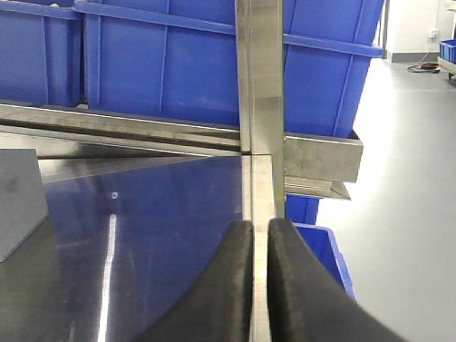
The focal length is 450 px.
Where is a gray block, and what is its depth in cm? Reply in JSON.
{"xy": [6, 200], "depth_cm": 43.3}
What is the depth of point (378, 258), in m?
1.69
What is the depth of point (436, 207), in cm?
207.1
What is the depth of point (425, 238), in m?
1.83
